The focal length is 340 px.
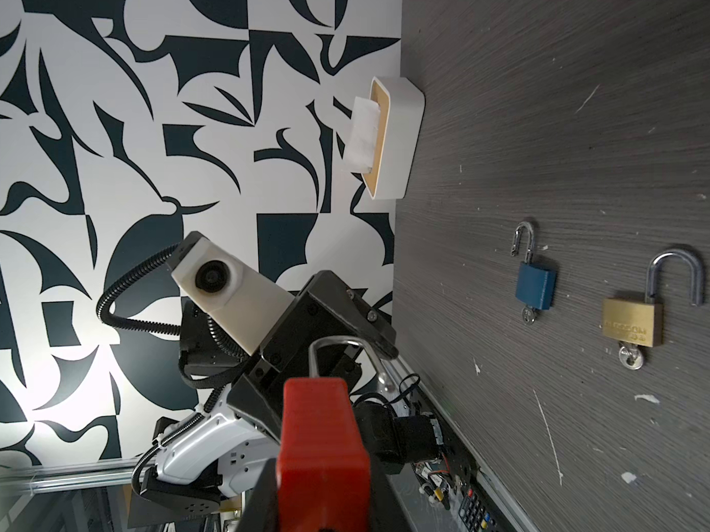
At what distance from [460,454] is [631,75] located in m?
0.42

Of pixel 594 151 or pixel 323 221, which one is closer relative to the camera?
pixel 594 151

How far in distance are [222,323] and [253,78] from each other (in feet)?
2.02

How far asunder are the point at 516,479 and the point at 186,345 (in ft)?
1.20

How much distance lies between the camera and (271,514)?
0.221 feet

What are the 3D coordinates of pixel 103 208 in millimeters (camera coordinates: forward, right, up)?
(644, -504, 108)

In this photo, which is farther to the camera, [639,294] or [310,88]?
[310,88]

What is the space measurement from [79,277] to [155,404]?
0.31m

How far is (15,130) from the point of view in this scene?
587mm

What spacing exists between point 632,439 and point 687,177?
0.559ft

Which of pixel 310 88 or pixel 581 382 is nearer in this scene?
pixel 581 382

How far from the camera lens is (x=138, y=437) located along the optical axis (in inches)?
29.02

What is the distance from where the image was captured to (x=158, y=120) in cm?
64.6

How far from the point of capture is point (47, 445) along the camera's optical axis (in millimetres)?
690

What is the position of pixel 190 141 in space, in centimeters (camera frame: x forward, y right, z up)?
(66.7, -33.3, 23.2)

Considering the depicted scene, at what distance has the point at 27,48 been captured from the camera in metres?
0.57

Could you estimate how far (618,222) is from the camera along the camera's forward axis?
10.75 inches

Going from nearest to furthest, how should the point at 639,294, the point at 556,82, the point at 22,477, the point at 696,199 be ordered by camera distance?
1. the point at 696,199
2. the point at 639,294
3. the point at 556,82
4. the point at 22,477

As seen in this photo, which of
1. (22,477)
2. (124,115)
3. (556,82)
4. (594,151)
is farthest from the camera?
(22,477)

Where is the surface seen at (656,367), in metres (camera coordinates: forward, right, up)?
(0.249, 0.200, -0.064)

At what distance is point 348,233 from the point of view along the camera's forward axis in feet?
2.56

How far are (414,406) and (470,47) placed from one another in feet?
1.67

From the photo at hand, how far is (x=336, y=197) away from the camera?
75.9 cm
